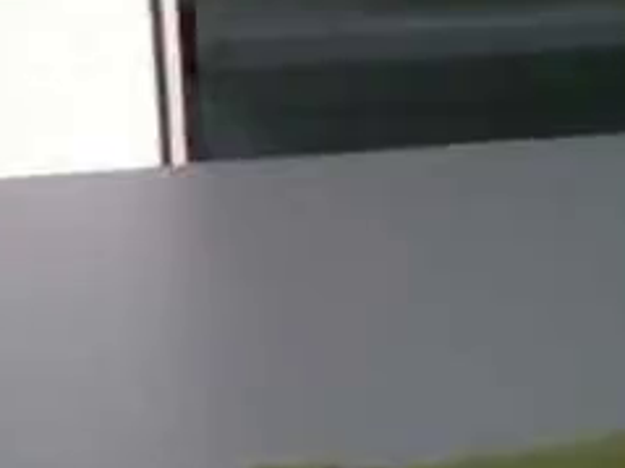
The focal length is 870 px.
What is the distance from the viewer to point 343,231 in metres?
0.380

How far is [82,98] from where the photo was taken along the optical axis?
1.543 meters

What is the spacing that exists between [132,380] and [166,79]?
2.272 feet

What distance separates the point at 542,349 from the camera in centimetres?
29.9

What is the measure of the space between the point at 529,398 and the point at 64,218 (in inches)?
8.77

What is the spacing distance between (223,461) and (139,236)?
0.501 feet

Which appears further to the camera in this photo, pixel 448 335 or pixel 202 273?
pixel 202 273

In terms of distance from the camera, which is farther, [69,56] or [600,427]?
[69,56]

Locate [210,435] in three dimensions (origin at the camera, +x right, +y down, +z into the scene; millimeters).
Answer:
(-31, 60, 252)

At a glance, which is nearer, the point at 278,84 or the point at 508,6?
the point at 508,6

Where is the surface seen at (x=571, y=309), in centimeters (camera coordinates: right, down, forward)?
(9.4, 2.8, 32.3)

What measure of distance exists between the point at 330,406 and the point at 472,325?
0.234ft

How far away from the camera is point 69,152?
158.1 centimetres

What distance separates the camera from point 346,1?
3.591ft

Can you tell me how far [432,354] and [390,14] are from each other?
796 millimetres

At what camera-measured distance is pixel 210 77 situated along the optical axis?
1330 mm

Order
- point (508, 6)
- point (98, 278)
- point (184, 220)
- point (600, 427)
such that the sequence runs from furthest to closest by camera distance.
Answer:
1. point (508, 6)
2. point (184, 220)
3. point (98, 278)
4. point (600, 427)

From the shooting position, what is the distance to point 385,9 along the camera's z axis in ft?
3.465

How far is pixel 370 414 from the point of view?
10.38 inches

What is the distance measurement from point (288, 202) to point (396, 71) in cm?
101.2

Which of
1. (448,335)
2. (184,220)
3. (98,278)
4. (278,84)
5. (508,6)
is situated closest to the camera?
(448,335)

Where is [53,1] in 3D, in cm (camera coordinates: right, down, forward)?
(-44.3, -39.5, 146.4)

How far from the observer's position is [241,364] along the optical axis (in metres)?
0.287
